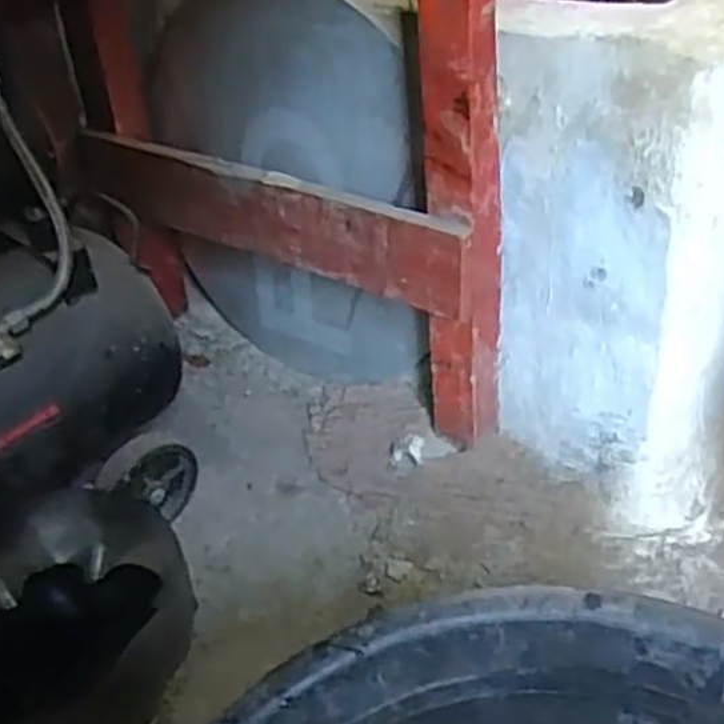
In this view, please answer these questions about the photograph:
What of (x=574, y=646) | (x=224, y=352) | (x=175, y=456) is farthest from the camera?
(x=224, y=352)

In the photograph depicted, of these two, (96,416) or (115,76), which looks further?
(115,76)

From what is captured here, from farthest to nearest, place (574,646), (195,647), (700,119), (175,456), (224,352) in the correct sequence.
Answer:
(224,352) > (175,456) > (195,647) > (700,119) > (574,646)

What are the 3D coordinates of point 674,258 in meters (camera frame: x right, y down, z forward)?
(0.258, -0.086, 0.744)

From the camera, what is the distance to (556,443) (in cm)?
92.0

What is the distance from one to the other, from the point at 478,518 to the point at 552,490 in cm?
8.3

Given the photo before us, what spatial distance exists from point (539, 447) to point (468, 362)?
0.435ft

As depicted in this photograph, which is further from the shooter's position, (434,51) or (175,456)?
(175,456)

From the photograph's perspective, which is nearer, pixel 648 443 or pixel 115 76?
pixel 648 443

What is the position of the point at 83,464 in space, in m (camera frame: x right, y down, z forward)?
(-0.274, 0.101, 0.887)

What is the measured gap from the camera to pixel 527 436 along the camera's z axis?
933 mm

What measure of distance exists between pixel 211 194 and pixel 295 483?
32.4 centimetres

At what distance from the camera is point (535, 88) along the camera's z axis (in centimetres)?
74.7

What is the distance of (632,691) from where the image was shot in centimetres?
51.3

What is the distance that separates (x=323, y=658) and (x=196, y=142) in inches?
29.22

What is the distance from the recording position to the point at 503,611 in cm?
51.2

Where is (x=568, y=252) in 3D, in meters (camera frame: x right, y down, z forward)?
(0.188, -0.099, 0.818)

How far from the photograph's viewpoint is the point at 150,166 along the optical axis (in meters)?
0.98

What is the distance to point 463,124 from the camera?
74.2 cm

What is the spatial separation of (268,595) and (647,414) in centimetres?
40.7

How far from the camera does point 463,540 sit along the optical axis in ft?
3.01

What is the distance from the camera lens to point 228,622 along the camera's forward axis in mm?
851

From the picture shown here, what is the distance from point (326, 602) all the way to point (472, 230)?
1.241ft
